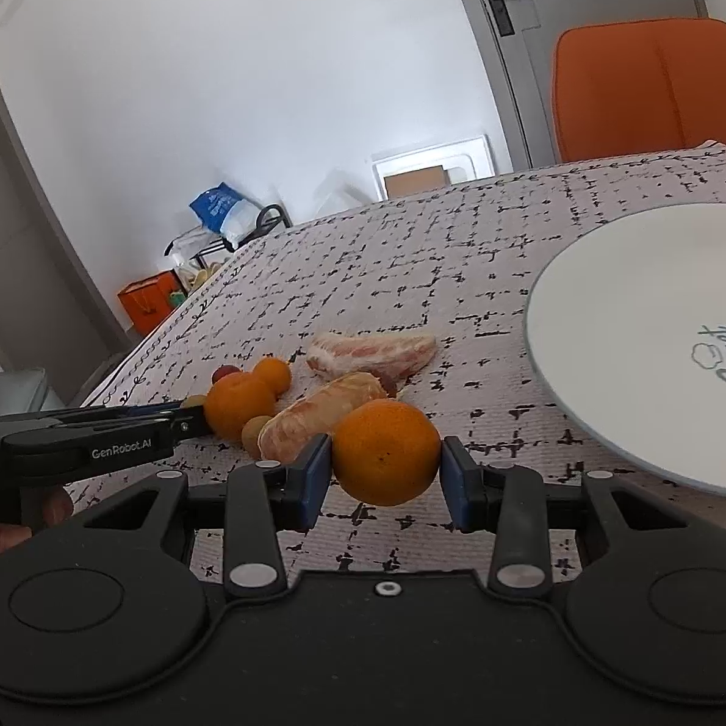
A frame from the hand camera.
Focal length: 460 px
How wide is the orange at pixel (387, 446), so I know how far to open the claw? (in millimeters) Best guess: 30 millimeters.
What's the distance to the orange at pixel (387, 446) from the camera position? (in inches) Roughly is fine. It's roughly 5 inches from the lens.
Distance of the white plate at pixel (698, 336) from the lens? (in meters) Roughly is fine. The depth is 0.19 meters.
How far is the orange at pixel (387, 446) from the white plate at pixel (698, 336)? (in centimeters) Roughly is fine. Roughly 17 centimeters.
